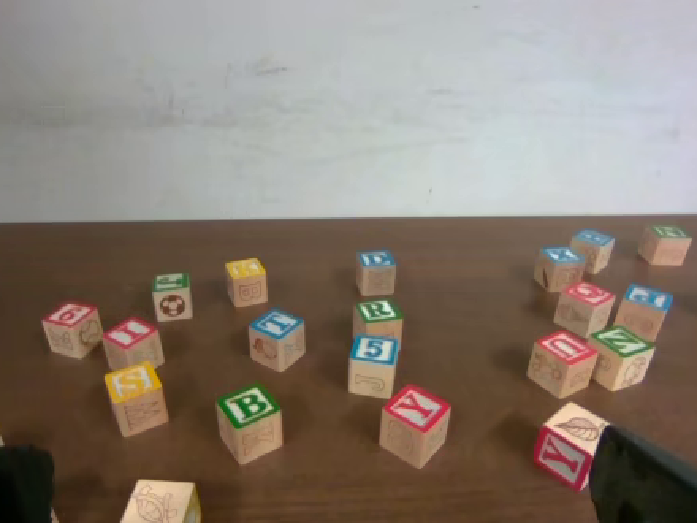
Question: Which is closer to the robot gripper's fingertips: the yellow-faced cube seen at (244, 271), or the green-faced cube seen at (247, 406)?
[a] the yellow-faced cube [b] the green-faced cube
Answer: [b]

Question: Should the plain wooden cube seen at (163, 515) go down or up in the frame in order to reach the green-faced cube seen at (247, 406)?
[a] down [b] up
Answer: [b]

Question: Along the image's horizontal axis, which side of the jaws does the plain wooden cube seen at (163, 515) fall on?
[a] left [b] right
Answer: [a]

